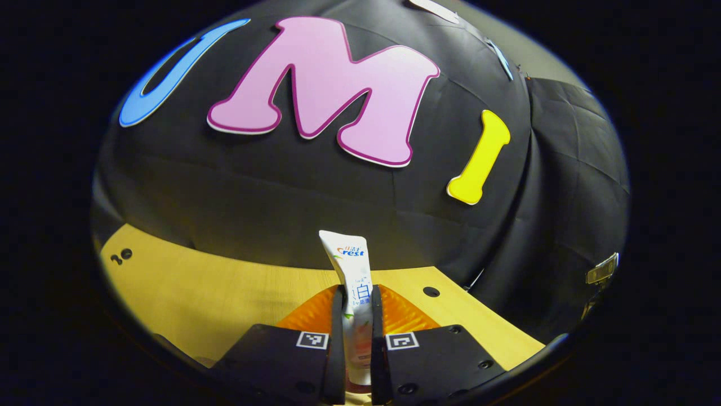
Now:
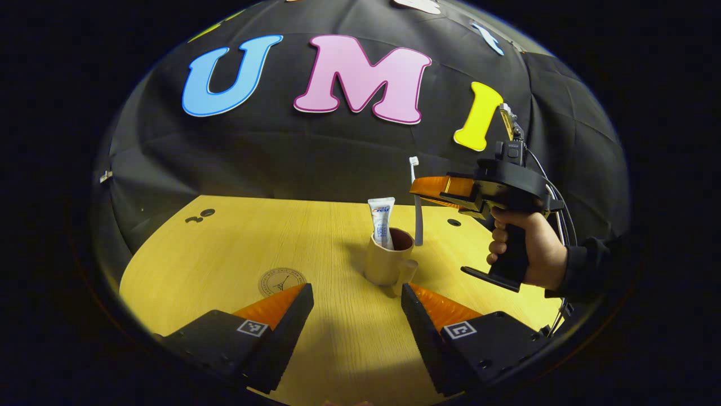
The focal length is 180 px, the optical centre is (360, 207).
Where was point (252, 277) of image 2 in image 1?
out of view
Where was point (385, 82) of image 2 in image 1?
[367, 91]
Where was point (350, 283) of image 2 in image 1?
out of view
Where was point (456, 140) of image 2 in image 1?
[449, 191]
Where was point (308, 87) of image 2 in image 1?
[237, 88]
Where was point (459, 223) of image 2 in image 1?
[438, 292]
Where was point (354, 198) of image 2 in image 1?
[298, 264]
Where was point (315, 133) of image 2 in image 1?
[235, 170]
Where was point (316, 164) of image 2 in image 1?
[237, 219]
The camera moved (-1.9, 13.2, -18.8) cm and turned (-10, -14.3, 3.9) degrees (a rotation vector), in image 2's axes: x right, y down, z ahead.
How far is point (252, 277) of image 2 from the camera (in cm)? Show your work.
Same point in image 1: out of view, so can't triangulate
Depth ~ 27.3 cm
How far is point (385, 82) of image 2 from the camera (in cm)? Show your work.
Same point in image 1: (367, 91)
Lens distortion: too large to triangulate
Depth ~ 38.2 cm
